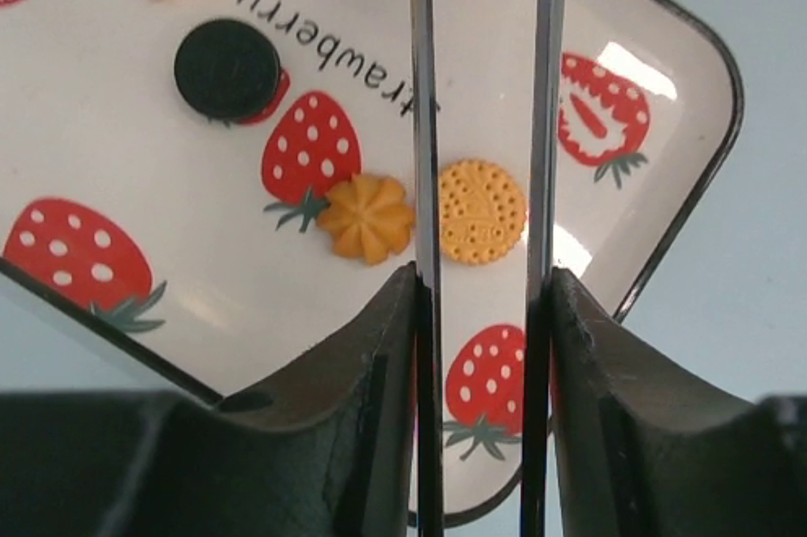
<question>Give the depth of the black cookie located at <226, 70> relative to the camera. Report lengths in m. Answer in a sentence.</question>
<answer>The black cookie located at <226, 70> has a depth from the camera of 0.284m.</answer>
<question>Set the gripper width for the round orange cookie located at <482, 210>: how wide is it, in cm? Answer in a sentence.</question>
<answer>The round orange cookie located at <482, 210> is roughly 3.9cm across.</answer>
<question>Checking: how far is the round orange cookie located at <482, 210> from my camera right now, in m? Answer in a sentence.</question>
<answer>In camera coordinates, the round orange cookie located at <482, 210> has a depth of 0.289m.</answer>
